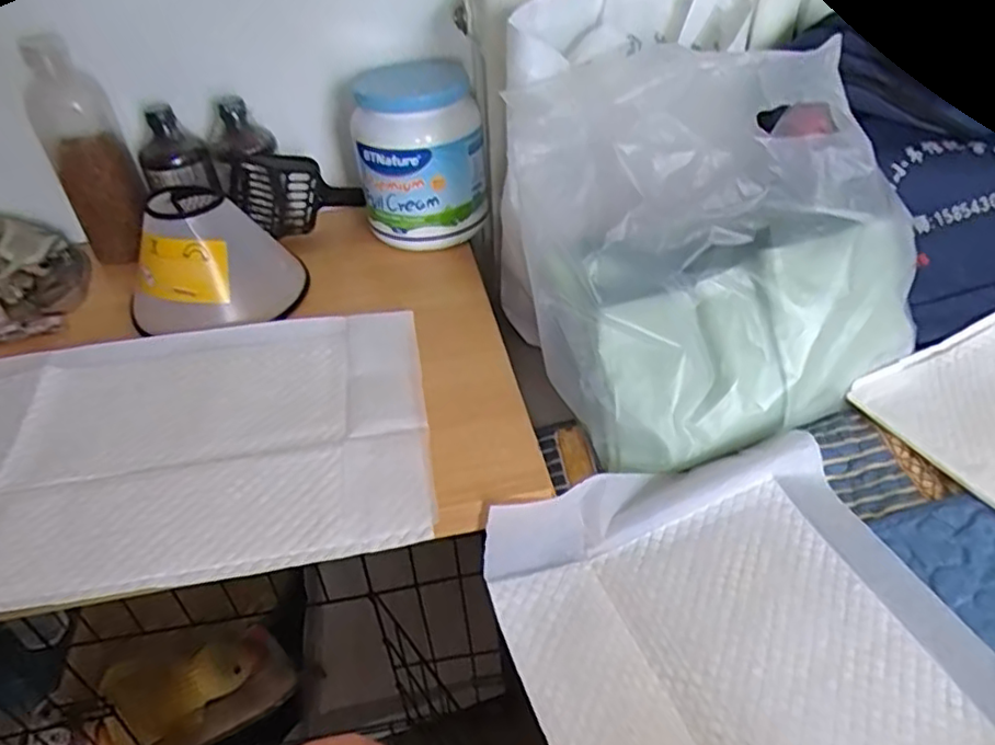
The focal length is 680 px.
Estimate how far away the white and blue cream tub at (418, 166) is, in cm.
77.7
